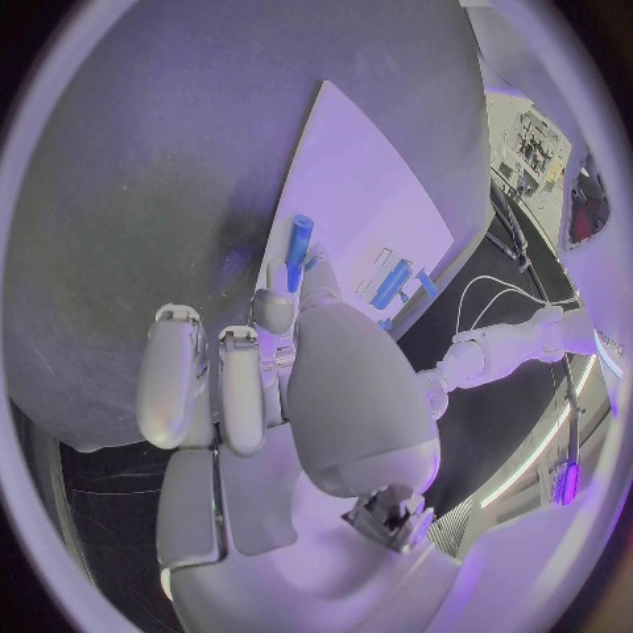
Which of the two, the small blue peg at (298,245) or the spot at pixel (346,273), is further from the camera?
1) the spot at pixel (346,273)
2) the small blue peg at (298,245)
=> 1) the spot at pixel (346,273)
Tell me which of the spot at pixel (232,307) and the spot at pixel (394,313) is more distant from the lens.
1) the spot at pixel (394,313)
2) the spot at pixel (232,307)
=> 1) the spot at pixel (394,313)
Is the spot at pixel (228,249) more than 18 centimeters from where the picture was taken?
1) Yes
2) No
=> 2) No
Between the spot at pixel (347,149) and the spot at pixel (443,194), which is further from where the shot was taken?
1) the spot at pixel (443,194)
2) the spot at pixel (347,149)
=> 1) the spot at pixel (443,194)
Please estimate how far the small blue peg at (298,245) lies from the spot at pixel (443,194).
1) 45.7 centimeters
2) 21.2 centimeters
3) 4.5 centimeters
4) 9.8 centimeters
=> 2) 21.2 centimeters
I'd like the distance from the camera to the spot at pixel (277,153).
1) 17.4 centimeters
2) 3.6 centimeters
3) 7.9 centimeters
=> 3) 7.9 centimeters
How far is the spot at pixel (394,313) away from the spot at pixel (277,153)?
1) 37.9 centimeters
2) 67.4 centimeters
3) 21.3 centimeters
4) 12.0 centimeters
=> 1) 37.9 centimeters
